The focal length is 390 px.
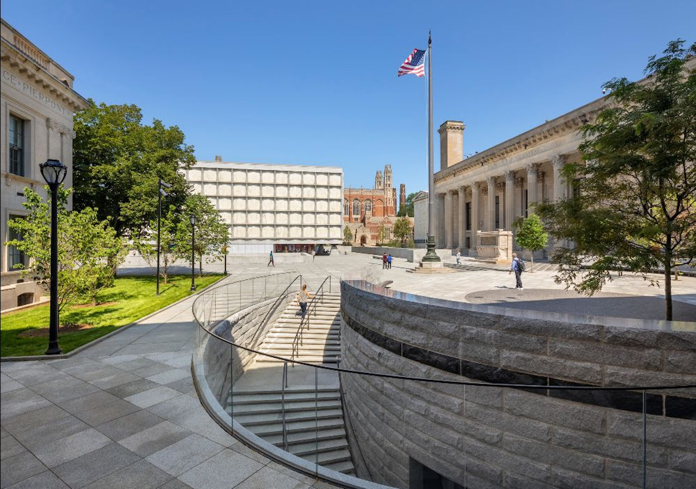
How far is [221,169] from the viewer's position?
71.6 m

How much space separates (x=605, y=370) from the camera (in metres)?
6.28

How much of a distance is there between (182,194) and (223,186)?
40.7 m

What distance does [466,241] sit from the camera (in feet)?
193

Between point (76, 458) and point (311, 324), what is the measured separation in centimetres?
1309

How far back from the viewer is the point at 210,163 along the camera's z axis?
232ft

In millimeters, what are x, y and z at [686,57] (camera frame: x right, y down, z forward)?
(7215, -3988, 8273)

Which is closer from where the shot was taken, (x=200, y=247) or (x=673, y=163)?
(x=673, y=163)

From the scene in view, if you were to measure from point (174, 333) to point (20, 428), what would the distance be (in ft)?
22.0

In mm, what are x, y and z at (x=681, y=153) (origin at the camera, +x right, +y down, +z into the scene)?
(7014, -1905, 8164)

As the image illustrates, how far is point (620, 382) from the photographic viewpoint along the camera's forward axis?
617 centimetres

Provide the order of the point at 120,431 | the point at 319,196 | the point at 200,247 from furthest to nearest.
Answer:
the point at 319,196, the point at 200,247, the point at 120,431

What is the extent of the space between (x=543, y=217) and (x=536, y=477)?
633cm

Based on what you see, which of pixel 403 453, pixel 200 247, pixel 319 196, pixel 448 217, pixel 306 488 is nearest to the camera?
pixel 306 488

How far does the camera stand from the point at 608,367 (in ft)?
20.5

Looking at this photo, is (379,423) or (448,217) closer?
(379,423)

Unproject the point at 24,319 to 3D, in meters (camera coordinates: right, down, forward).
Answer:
(-11.56, 2.69, 13.89)

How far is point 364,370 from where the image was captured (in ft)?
32.2

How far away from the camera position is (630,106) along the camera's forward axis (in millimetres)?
9445

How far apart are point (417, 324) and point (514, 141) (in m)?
43.7

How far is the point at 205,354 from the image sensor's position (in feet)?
27.5

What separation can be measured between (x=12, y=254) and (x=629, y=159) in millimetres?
24838

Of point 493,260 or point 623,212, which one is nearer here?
point 623,212
